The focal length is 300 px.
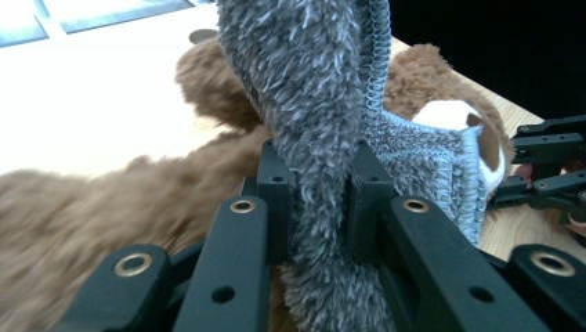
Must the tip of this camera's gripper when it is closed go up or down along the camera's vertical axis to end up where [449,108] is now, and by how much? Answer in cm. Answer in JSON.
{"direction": "up", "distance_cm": 2.7}

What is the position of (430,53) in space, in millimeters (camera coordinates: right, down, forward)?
(100, -82, 217)

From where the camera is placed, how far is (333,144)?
0.089m

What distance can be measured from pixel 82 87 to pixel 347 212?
1.083 feet

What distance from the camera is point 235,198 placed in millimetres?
80

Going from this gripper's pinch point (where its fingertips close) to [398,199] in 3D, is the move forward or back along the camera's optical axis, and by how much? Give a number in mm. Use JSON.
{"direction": "back", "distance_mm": 29}

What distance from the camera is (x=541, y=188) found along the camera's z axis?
0.191 m

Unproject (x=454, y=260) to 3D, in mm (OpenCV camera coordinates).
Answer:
(31, 18, 58)

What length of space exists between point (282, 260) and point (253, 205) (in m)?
0.022

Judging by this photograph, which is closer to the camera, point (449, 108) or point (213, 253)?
point (213, 253)

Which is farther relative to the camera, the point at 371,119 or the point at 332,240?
the point at 371,119

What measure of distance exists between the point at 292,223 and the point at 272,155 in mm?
23

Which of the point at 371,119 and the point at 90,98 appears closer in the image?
the point at 371,119

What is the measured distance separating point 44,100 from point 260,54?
0.304 meters

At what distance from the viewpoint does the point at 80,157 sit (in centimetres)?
25.0

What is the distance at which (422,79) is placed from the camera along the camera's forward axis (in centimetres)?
18.9

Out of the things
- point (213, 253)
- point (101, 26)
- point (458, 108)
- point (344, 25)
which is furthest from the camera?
point (101, 26)

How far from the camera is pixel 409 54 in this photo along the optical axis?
215 mm

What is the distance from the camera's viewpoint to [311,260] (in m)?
0.088

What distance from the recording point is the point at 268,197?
3.25 inches

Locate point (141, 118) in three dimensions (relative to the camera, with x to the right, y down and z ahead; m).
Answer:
(-0.146, -0.046, 0.289)

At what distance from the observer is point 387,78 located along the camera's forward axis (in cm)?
19.4

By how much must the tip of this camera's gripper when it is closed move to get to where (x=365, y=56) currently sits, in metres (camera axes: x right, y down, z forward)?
(0.023, -0.037, 0.006)

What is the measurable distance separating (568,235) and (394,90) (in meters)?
0.228

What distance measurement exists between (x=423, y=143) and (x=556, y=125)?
0.630 ft

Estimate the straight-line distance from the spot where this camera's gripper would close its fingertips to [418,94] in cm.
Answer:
10.8

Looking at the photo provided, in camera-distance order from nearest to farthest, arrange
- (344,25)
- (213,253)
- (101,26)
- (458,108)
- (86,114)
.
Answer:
(213,253), (344,25), (458,108), (86,114), (101,26)
